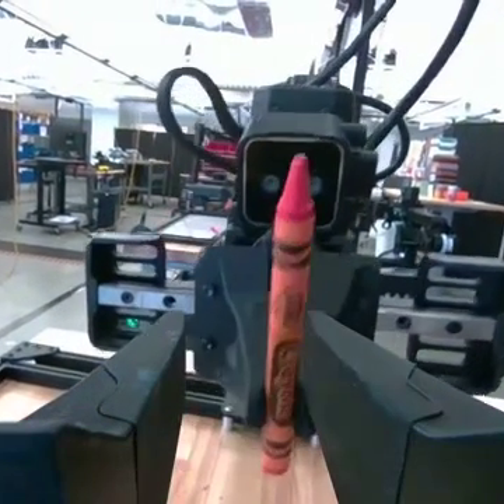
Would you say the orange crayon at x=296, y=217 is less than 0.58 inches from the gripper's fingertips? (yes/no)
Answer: No
